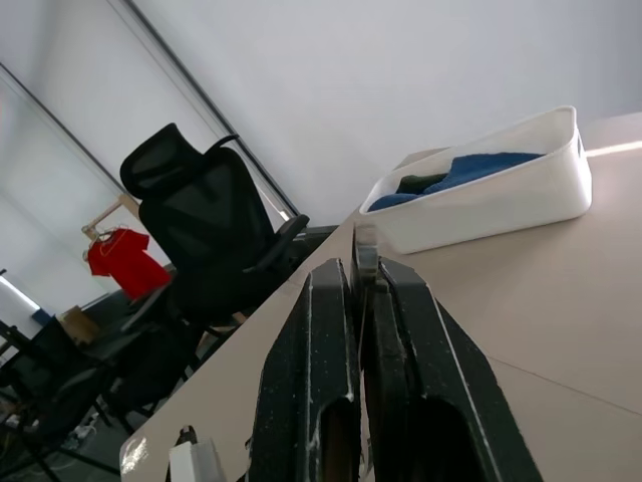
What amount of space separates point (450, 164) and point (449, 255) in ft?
0.390

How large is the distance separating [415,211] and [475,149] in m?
0.114

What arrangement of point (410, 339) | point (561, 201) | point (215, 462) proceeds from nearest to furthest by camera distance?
1. point (410, 339)
2. point (215, 462)
3. point (561, 201)

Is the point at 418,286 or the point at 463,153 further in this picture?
the point at 463,153

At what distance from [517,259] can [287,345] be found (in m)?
0.419

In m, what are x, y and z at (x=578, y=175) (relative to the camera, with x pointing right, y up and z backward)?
(0.257, 0.064, -0.385)

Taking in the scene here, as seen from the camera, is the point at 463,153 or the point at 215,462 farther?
the point at 463,153

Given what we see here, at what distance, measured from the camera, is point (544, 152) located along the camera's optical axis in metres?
0.437

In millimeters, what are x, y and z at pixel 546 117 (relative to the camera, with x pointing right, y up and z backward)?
(249, 133, -425)

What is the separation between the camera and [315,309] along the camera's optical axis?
0.236 ft

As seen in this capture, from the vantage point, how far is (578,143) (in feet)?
1.252

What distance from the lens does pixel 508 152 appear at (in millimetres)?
469

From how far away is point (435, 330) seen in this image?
67 millimetres

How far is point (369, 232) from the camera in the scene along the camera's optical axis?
0.085 metres

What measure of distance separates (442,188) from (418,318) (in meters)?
0.426

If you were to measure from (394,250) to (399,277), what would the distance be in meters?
0.500

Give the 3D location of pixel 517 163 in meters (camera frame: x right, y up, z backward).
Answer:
(0.224, 0.087, -0.439)

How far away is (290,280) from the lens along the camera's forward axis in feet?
2.429

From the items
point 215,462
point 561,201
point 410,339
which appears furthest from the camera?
point 561,201

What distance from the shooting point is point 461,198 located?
0.435 metres

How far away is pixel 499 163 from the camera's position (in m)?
0.458

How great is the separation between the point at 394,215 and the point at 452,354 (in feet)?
1.473

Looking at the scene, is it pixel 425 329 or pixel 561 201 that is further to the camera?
pixel 561 201
